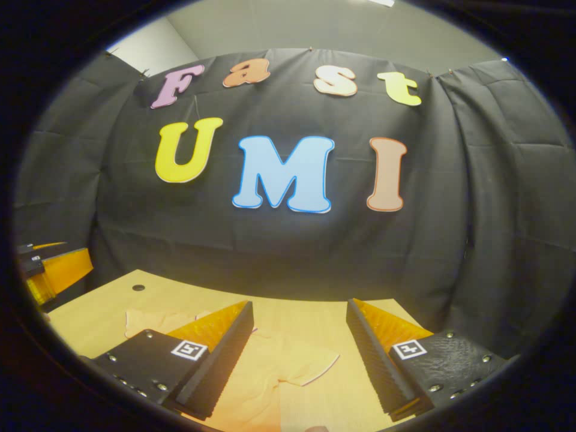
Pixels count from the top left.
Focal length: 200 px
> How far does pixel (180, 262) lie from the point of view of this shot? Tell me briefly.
Looks like 26.5 inches.
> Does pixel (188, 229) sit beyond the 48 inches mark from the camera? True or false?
false
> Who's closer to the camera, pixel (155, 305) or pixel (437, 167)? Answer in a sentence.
Pixel (155, 305) is nearer.
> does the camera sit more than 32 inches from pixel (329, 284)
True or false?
false
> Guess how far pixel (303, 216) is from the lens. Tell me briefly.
Roughly 25.5 inches.
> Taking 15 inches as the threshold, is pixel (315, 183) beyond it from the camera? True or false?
true
